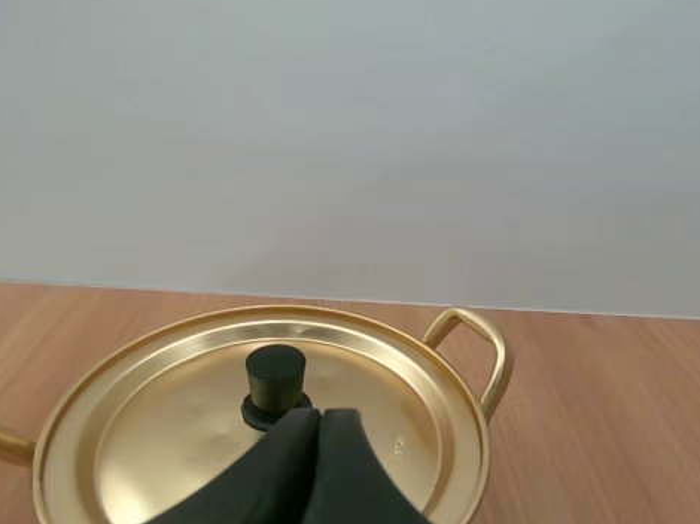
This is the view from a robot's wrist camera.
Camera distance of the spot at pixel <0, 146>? roughly 39.7 cm
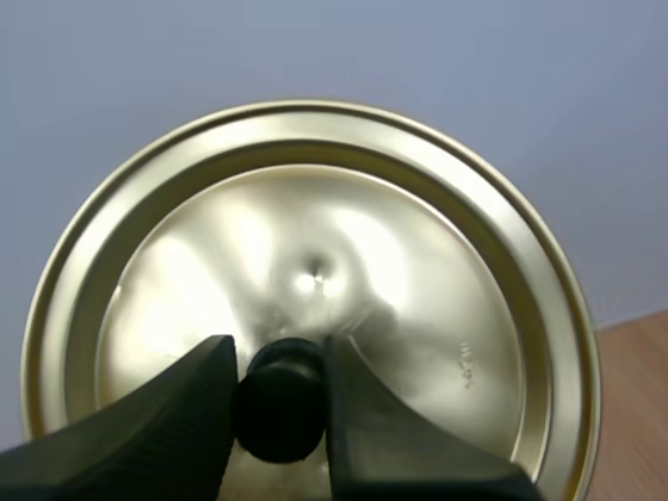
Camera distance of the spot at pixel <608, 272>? roughly 44.6 cm
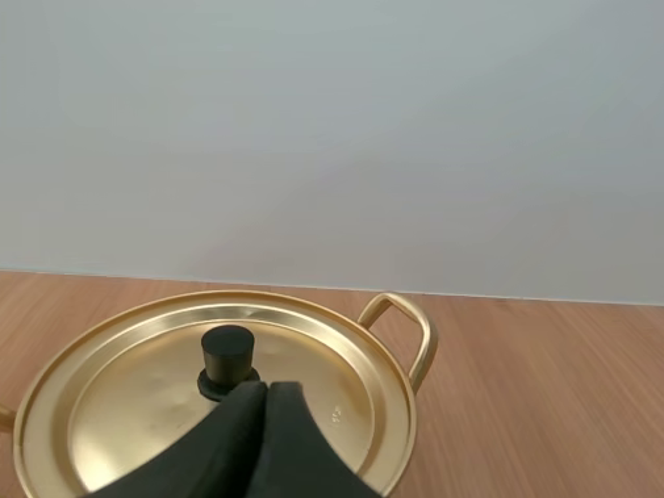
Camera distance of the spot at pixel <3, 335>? roughly 34.8 cm
